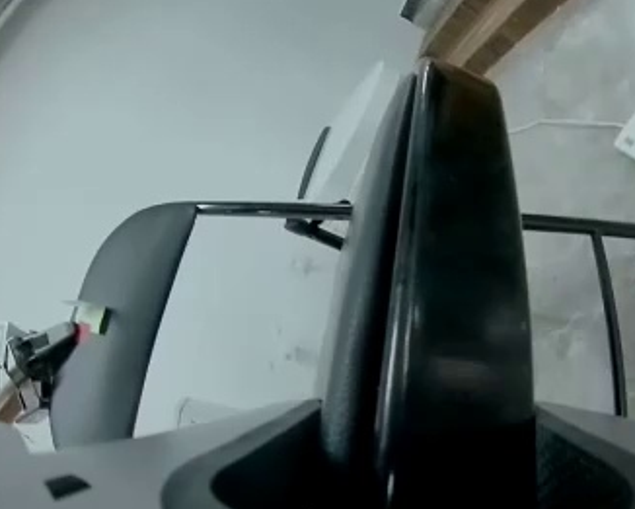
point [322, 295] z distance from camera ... 1288 millimeters
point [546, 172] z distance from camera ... 547 millimeters
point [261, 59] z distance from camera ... 1413 millimeters
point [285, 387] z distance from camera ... 1213 millimeters
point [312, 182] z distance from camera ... 970 millimeters
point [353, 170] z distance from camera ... 680 millimeters
